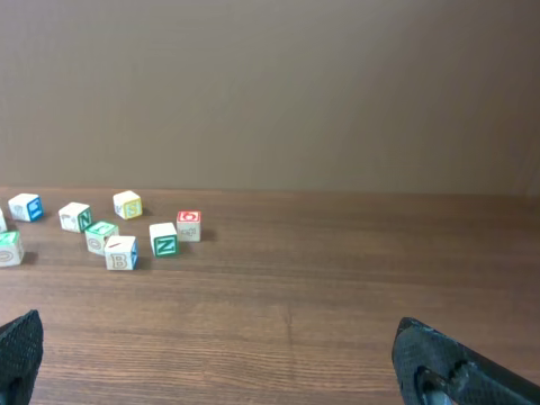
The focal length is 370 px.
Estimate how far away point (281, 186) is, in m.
0.631
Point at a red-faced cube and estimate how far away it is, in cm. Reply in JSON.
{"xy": [190, 217], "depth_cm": 48.0}
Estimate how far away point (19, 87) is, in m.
0.569
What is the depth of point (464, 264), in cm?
44.0
